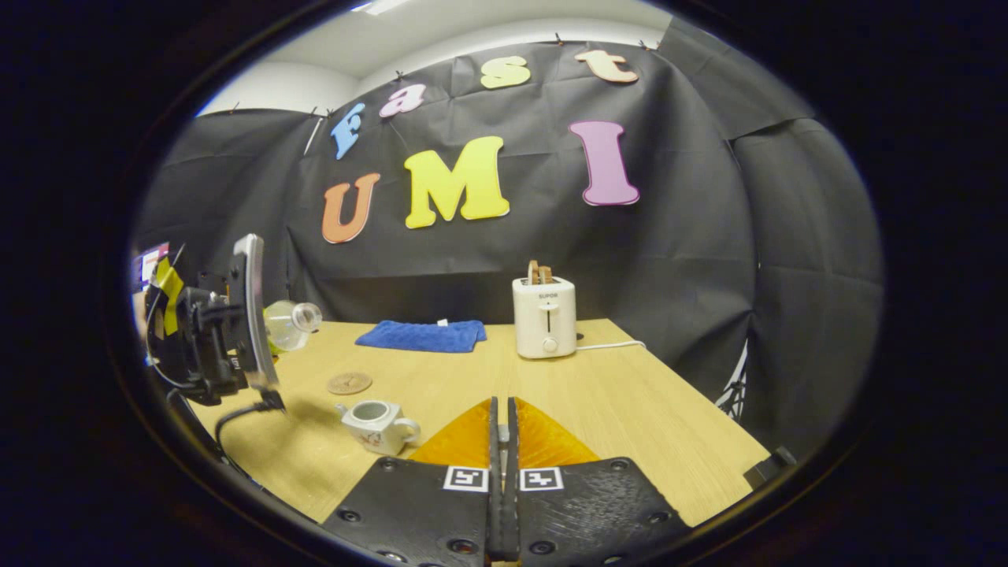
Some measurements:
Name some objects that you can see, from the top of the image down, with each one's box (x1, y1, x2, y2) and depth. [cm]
1. blue letter: [331, 103, 365, 160]; 80.7 cm
2. purple letter: [569, 121, 639, 206]; 57.6 cm
3. yellow letter: [404, 136, 510, 228]; 69.6 cm
4. orange letter: [322, 173, 380, 243]; 83.7 cm
5. white toaster: [512, 276, 576, 358]; 47.5 cm
6. blue towel: [355, 321, 487, 353]; 63.4 cm
7. round wooden coaster: [328, 372, 372, 395]; 36.9 cm
8. white mug: [335, 400, 421, 456]; 19.2 cm

